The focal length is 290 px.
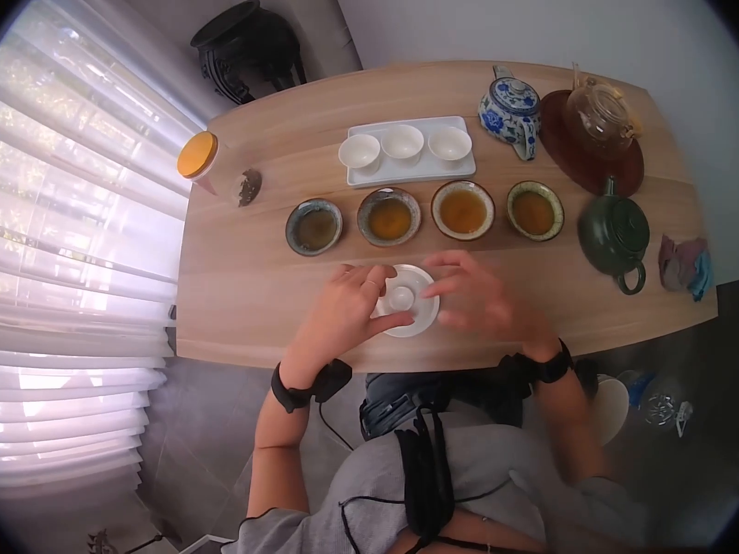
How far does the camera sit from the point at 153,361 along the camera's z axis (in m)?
1.319

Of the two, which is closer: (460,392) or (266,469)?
(266,469)

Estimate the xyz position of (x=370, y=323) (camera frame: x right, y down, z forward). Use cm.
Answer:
(0.1, 4.8, 29.3)

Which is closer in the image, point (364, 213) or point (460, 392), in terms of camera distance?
point (364, 213)

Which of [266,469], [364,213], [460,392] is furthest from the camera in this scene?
[460,392]

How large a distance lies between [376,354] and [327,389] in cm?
8.8

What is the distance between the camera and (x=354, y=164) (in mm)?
399

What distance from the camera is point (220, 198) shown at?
1.676 ft

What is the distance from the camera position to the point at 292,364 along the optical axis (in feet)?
0.956

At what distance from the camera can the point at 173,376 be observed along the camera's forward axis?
4.360ft

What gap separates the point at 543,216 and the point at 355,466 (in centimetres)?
39.9

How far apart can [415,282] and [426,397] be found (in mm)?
211

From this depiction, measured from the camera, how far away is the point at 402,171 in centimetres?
42.1

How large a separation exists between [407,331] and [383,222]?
159 mm

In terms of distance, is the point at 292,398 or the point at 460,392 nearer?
the point at 292,398

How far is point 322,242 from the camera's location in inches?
16.51

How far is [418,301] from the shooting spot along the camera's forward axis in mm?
346

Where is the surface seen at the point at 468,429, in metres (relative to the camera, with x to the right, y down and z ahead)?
(0.106, 0.165, 0.262)

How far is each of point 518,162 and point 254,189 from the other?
46.5 cm

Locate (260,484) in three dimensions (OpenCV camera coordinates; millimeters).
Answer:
(-128, 245, 250)

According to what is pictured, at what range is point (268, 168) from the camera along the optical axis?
0.504 m

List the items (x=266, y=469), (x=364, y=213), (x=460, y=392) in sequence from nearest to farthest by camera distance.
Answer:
(x=266, y=469), (x=364, y=213), (x=460, y=392)

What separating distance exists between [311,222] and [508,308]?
0.994 ft
